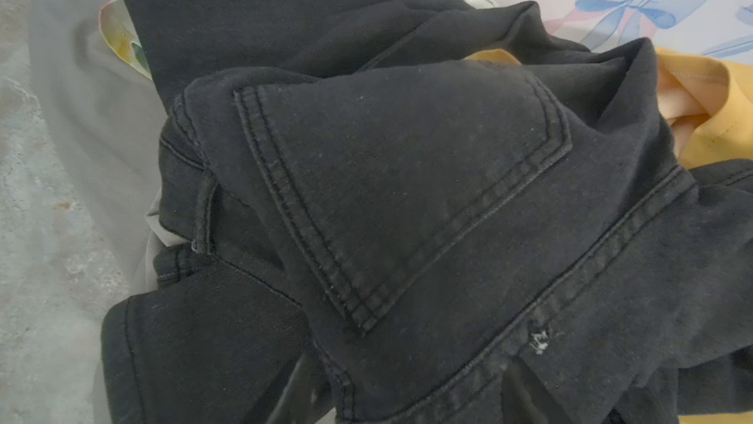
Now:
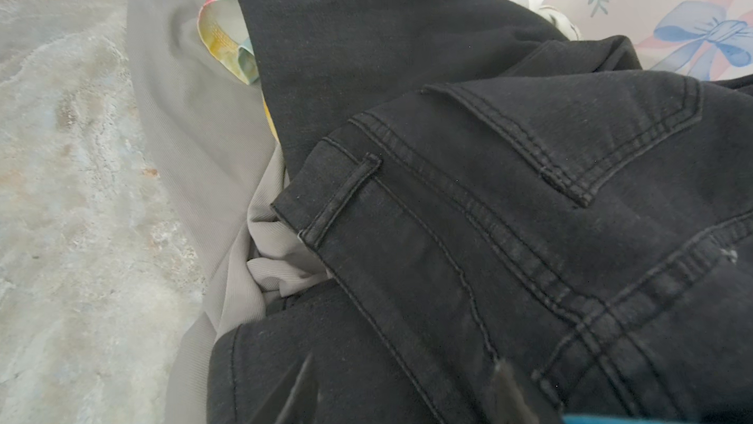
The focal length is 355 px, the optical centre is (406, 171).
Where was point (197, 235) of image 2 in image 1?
[113, 263]
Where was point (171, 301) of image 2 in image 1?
[90, 331]
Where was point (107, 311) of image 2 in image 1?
[23, 349]
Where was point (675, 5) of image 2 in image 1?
out of view
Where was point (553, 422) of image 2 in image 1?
on the gripper
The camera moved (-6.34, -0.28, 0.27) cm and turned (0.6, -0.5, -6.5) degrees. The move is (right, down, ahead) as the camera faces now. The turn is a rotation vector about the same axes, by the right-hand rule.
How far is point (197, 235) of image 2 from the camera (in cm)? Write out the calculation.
Match in image 1: (113, 263)
Lens distortion: small
Without the rotation = (113, 263) rotated by (-0.6, 0.5, 6.5) degrees = (109, 233)
Shift in x = 109 − 197 = -88 px
Pixels from centre = 109 − 406 = -297 px
Depth = (focal length × move right − pixels from centre × move ahead) / shift = (355 × (-6.34) − (-297) × 0.27) / (-88) = (-2250.7 − (-80.19)) / (-88) = -2170.51 / (-88) = 24.7 cm
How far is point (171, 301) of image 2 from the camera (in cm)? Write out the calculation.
Match in image 1: (90, 331)
Lens distortion: small, but non-square pixels can throw off triangulation
Depth by eye ≈ 23.3 cm
